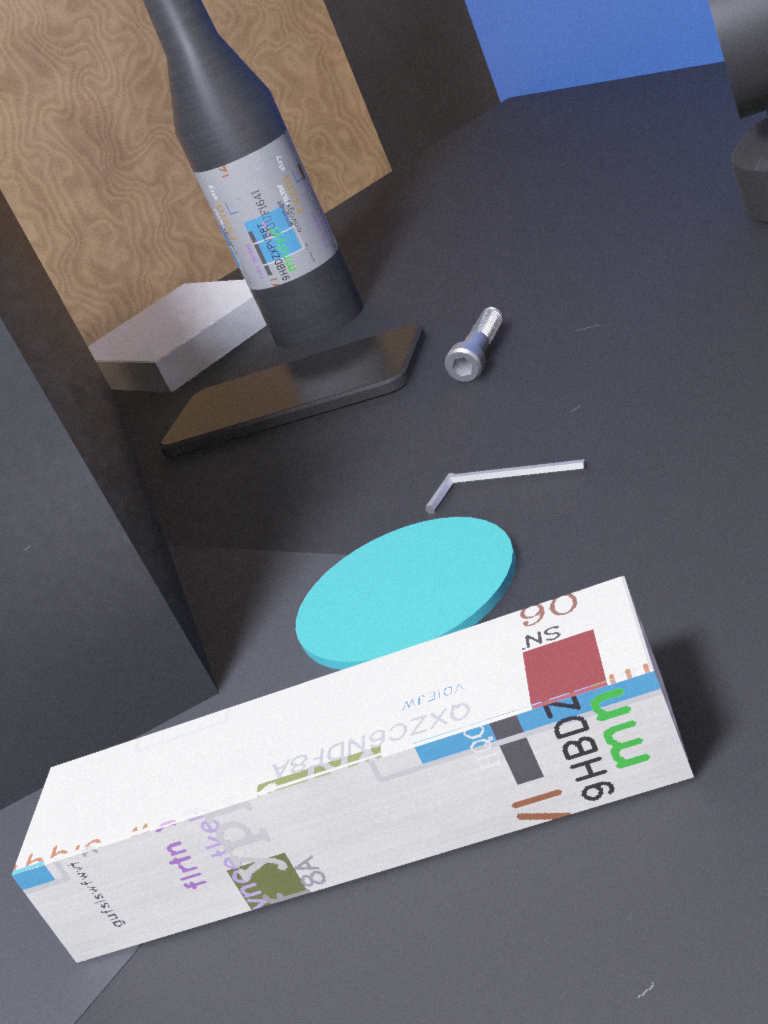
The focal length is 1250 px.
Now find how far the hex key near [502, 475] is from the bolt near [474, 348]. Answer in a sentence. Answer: The direct distance between the bolt near [474, 348] and the hex key near [502, 475] works out to 0.113 meters.
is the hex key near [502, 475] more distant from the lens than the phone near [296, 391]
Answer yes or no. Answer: No.
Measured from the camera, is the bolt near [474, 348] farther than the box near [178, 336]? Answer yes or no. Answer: No.
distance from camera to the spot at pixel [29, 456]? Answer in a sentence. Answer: The spot at pixel [29, 456] has a depth from the camera of 0.404 meters.
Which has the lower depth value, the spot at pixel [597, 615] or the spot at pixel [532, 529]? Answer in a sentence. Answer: In the depth comparison of the spot at pixel [597, 615] and the spot at pixel [532, 529], the closer one is the spot at pixel [597, 615].
